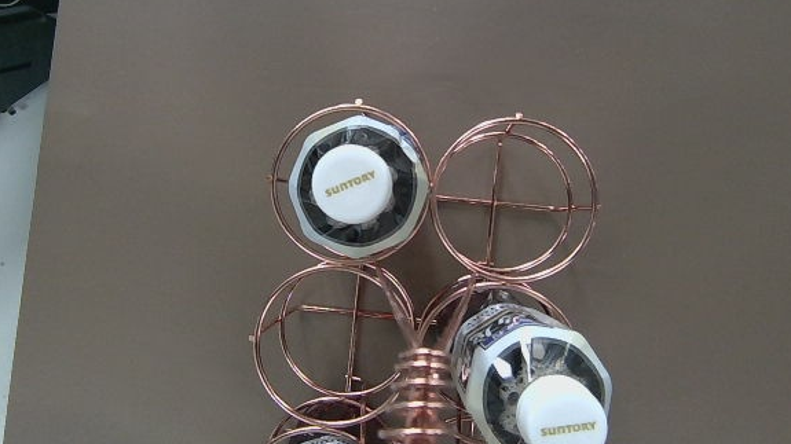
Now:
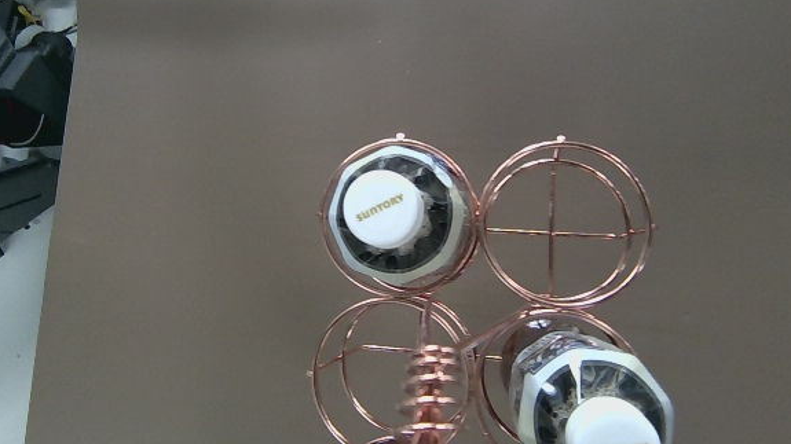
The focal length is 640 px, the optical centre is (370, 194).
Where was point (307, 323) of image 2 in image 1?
hidden
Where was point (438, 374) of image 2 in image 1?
moved
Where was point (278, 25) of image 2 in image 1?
out of view
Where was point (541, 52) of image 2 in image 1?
out of view
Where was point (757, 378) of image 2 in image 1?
out of view
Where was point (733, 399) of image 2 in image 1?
out of view
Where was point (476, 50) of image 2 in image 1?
out of view
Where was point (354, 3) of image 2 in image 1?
out of view
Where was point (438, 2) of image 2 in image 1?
out of view
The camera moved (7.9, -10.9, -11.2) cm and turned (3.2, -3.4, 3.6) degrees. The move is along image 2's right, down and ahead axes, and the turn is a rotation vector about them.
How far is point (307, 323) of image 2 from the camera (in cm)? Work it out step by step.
In image 1: hidden, so can't triangulate
Estimated depth ≈ 57.0 cm
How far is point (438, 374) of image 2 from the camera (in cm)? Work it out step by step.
In image 1: it moved, so can't triangulate
Estimated depth ≈ 28.2 cm
